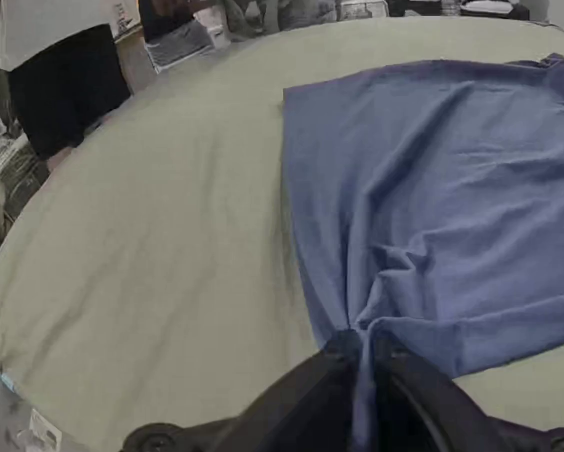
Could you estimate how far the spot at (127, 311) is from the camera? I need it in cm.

approximately 22.7 cm

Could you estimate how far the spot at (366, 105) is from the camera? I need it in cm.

approximately 33.1 cm

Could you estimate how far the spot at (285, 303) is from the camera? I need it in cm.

approximately 18.6 cm

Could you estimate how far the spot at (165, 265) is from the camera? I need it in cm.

approximately 24.8 cm

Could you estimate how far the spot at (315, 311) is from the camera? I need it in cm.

approximately 17.2 cm

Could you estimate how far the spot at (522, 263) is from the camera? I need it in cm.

approximately 14.0 cm

